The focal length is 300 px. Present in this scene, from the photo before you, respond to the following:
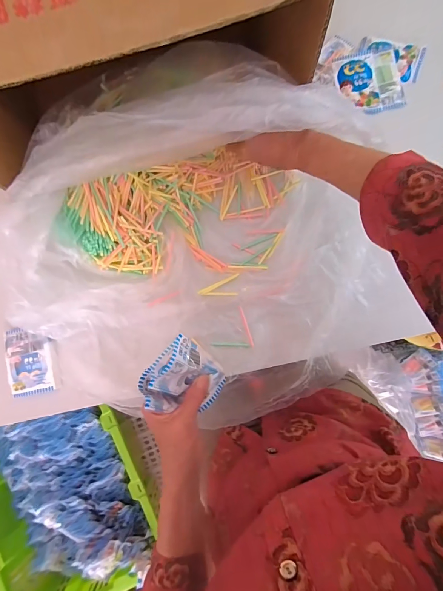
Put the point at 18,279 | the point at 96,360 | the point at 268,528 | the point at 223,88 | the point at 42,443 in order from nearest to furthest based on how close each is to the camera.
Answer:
the point at 268,528 → the point at 223,88 → the point at 18,279 → the point at 96,360 → the point at 42,443

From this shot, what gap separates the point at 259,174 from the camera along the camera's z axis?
19.15 inches

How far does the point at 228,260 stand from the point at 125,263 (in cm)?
16.0

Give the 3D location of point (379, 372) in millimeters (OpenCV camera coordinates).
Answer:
(484, 236, 909)

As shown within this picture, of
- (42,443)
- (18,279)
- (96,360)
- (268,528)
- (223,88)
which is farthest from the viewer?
(42,443)

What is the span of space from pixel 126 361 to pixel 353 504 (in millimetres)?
341

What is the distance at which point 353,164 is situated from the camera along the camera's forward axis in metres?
0.337

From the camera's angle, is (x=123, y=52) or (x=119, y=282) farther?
(x=119, y=282)

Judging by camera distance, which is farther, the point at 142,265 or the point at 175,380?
the point at 142,265

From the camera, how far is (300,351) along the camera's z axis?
1.488 feet

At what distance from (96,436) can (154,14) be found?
2.320 feet

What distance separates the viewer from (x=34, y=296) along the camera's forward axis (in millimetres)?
432

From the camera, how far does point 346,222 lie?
1.462ft

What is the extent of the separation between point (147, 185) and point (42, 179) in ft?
0.523

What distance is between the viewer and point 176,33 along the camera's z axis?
0.279 metres

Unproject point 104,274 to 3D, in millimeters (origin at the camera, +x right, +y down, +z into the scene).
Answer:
(-182, -32, 463)

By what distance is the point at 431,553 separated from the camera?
0.171m

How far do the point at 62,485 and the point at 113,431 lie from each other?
154mm

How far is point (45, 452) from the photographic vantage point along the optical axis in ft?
2.084

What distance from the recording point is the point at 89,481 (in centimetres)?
62.5

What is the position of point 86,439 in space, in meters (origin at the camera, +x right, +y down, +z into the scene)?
(-0.292, 0.313, 0.644)

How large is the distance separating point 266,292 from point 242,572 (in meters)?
0.320

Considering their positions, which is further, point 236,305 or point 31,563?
point 31,563
